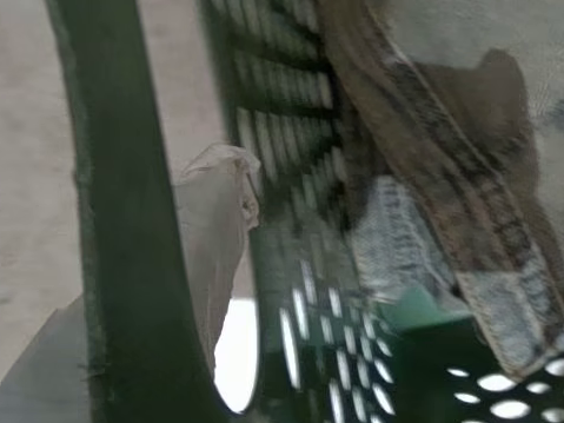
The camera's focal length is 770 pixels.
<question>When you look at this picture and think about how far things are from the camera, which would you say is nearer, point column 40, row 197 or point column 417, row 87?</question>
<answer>point column 417, row 87</answer>
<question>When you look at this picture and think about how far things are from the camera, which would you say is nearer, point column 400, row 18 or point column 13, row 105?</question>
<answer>point column 400, row 18</answer>
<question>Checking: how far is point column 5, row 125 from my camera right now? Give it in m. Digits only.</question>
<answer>0.456</answer>
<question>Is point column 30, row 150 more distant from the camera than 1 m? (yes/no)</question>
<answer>no</answer>
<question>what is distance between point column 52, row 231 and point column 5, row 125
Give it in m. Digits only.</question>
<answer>0.063</answer>
